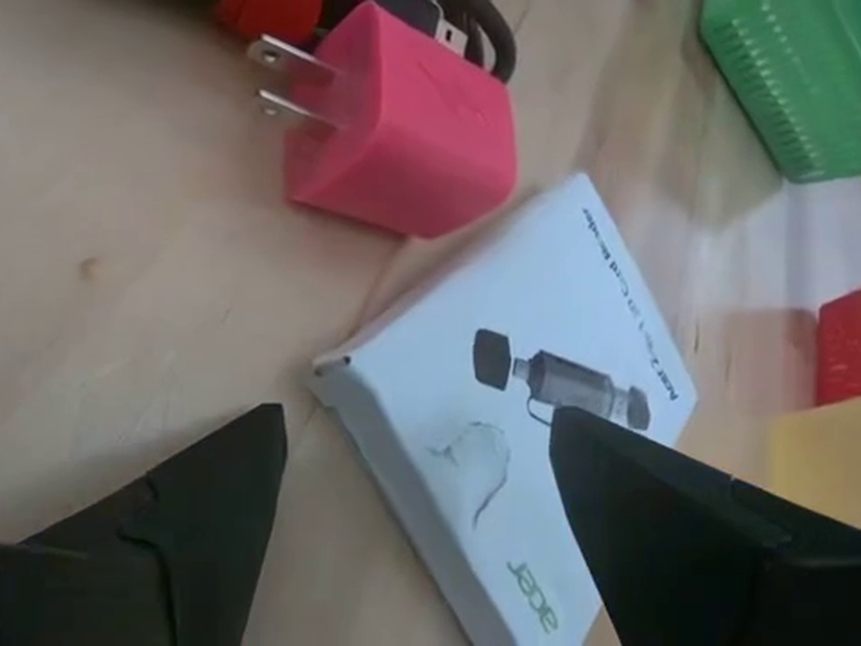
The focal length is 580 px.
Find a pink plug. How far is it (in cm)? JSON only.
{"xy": [397, 126], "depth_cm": 9.7}
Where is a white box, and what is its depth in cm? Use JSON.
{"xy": [521, 458], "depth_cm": 12.0}
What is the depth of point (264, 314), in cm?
10.8
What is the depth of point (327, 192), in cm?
10.9
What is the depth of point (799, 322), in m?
0.295
